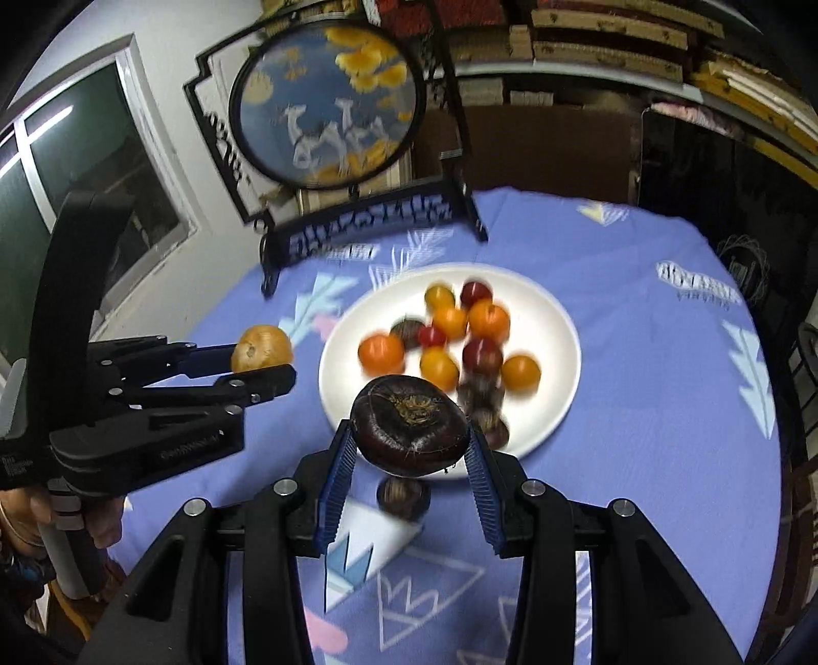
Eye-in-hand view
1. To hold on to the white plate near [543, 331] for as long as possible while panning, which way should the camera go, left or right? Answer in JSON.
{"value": "right"}
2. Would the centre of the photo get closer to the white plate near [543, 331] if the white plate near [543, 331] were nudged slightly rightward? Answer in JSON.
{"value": "no"}
